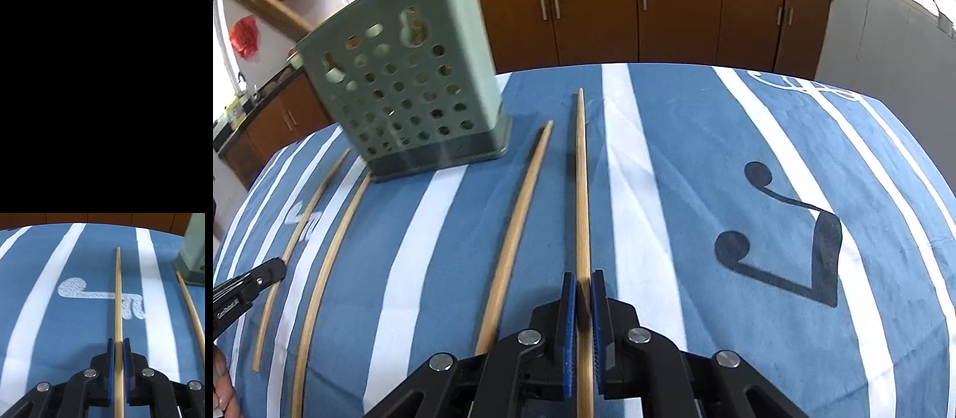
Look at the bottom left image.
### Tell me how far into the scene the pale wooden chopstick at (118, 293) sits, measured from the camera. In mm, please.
160 mm

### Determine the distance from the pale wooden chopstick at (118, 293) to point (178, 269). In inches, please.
4.2 in

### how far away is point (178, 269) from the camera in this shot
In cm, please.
19.2 cm

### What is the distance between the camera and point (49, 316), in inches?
5.9 in

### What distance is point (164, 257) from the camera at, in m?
0.217 m

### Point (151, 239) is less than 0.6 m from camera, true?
yes

